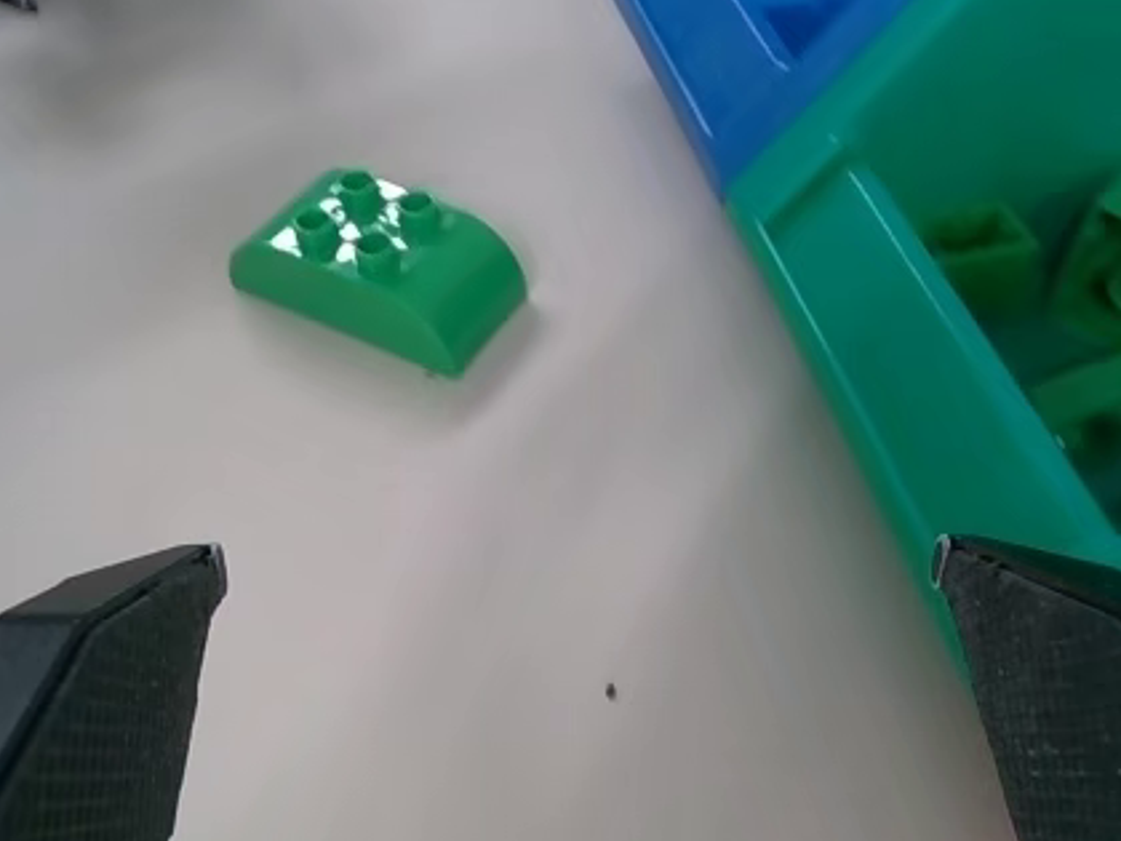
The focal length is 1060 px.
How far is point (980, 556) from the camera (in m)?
0.097
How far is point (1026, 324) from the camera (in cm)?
22.2
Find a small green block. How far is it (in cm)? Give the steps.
Pixel: (986, 249)
Edges: (960, 211), (1023, 307)
Apparent span = √((1023 − 960)² + (307 − 211)²) = 115 px
Real span ≈ 2.4 cm
Distance from the camera = focal length × real span ÷ apparent span = 1060 × 2.4 ÷ 115 = 22.1 cm
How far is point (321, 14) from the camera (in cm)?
33.4
